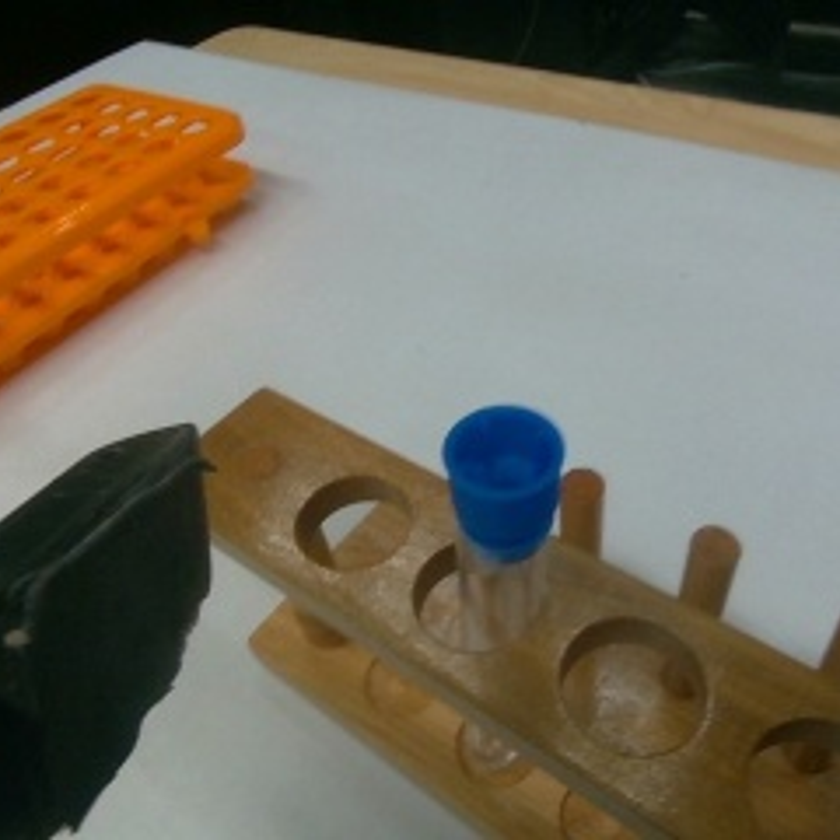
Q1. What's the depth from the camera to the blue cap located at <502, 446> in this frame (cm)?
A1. 10.7 cm.

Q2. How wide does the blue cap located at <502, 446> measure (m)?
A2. 0.014 m.

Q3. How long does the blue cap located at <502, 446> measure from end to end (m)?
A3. 0.022 m.

